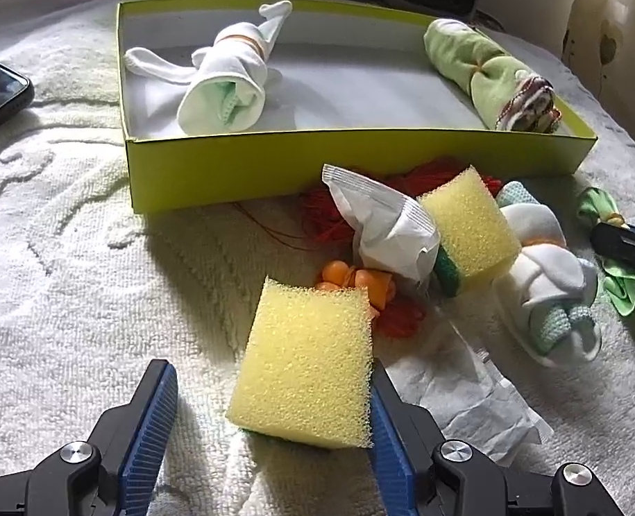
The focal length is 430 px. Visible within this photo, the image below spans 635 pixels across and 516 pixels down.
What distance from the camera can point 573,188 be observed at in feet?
0.811

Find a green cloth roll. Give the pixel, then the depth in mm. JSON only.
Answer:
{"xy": [625, 287], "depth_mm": 187}

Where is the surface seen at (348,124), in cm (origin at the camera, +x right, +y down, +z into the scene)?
(1.7, -6.8, 21.2)

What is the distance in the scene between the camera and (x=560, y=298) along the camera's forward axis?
0.464 feet

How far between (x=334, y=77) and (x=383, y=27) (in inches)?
3.22

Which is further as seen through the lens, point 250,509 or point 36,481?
point 250,509

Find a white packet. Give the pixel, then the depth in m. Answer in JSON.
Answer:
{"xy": [386, 228], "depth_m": 0.131}

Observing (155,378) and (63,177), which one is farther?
(63,177)

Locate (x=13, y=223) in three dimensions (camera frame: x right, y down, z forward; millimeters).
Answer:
(-120, -14, 140)

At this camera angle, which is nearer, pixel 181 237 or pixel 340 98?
pixel 181 237

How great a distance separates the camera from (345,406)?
10.0 centimetres

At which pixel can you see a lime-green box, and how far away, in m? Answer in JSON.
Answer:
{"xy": [264, 173], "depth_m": 0.156}

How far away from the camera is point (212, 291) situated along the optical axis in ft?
0.471

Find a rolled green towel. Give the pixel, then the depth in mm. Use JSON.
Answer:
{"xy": [493, 75], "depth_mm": 238}

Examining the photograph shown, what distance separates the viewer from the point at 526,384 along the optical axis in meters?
0.149

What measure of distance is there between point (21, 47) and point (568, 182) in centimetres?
37.2

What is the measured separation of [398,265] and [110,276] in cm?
9.8

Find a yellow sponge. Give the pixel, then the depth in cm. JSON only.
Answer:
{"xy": [306, 363], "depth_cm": 10.5}

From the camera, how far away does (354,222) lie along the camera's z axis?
0.461ft

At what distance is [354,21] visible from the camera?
27.0cm

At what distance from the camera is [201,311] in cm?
13.8

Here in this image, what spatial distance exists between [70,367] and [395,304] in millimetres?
110
